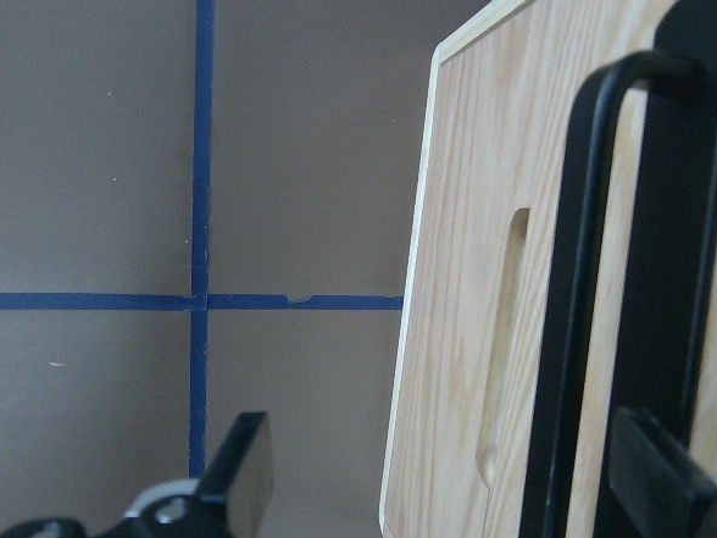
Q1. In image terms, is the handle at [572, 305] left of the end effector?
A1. no

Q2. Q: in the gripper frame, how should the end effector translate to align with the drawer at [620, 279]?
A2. 2.1 in right, 1.5 in up

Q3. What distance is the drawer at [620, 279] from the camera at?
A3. 6.7 in

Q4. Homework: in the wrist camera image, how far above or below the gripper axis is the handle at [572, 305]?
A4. 1.5 in up

